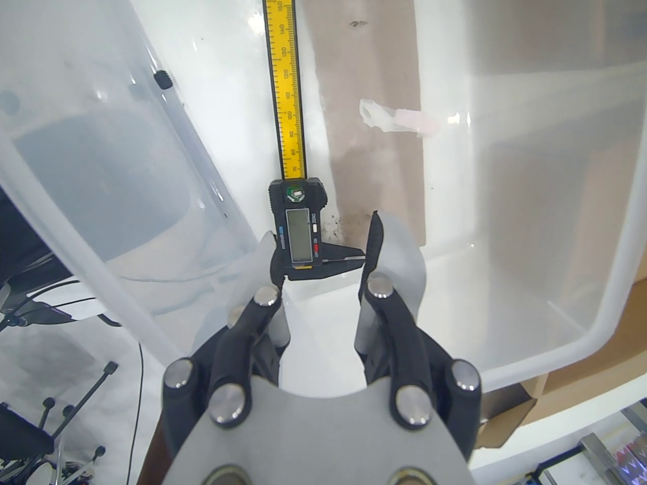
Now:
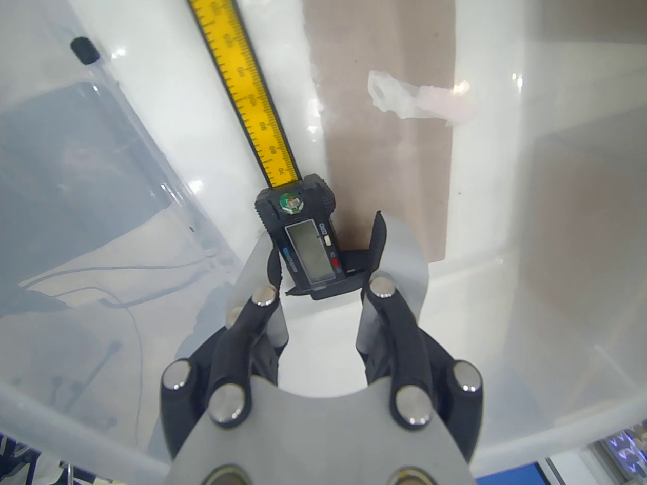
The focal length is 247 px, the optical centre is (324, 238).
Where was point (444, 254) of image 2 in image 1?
[425, 239]
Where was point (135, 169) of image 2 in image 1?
[190, 166]
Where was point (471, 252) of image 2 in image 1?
[447, 238]
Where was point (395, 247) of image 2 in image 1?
moved
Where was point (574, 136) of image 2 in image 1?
[510, 141]
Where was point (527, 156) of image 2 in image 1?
[481, 159]
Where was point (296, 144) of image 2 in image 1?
[308, 150]
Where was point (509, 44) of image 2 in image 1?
[459, 79]
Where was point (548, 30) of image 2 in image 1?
[486, 67]
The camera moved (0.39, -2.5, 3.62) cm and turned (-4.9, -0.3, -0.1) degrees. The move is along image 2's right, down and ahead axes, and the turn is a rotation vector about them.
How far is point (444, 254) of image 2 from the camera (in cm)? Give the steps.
Match in image 1: (425, 239)
Lens distortion: small
Without the rotation = (425, 239) rotated by (4.9, 0.3, 0.1) degrees = (427, 218)
Shift in y = 218 - 254 = -36 px
Pixels from centre = 218 - 238 = -20 px
Depth = (focal length × move down - pixels from centre × move ahead) / shift = (247 × (-2.5) - (-20) × 3.62) / (-36) = (-617.5 - (-72.4)) / (-36) = -545.1 / (-36) = 15.1 cm
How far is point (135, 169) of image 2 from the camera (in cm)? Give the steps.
Match in image 1: (190, 166)
Lens distortion: too large to triangulate
Depth ≈ 10.3 cm
